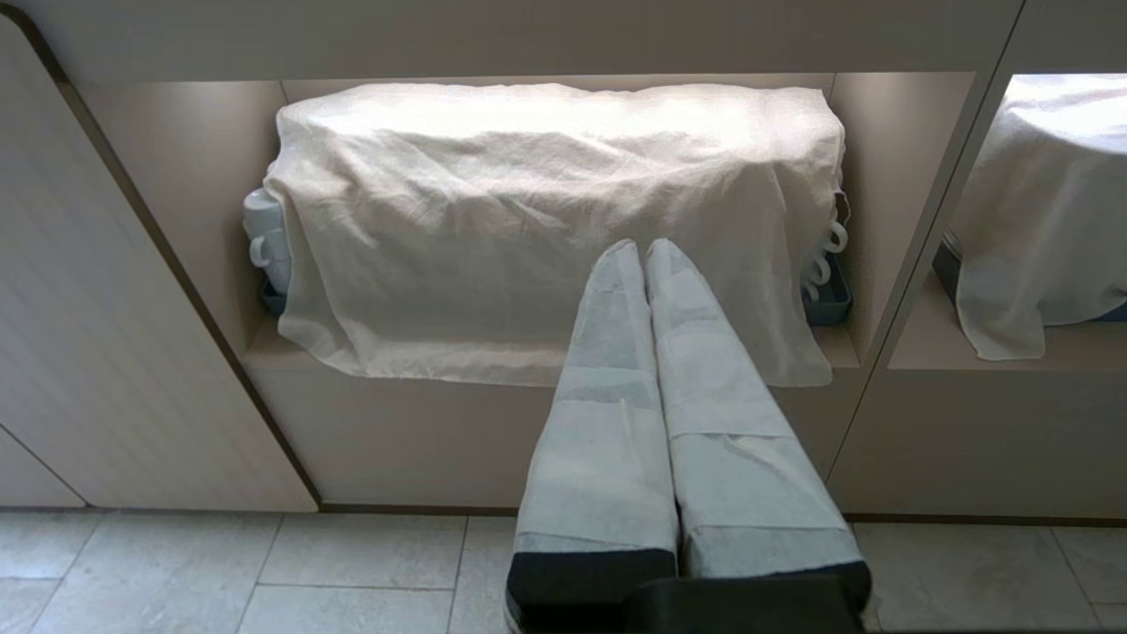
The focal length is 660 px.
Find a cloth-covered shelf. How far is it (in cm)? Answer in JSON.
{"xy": [556, 230], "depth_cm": 81.8}
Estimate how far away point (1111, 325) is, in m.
0.863
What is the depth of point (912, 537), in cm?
108.3
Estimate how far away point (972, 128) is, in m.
0.597
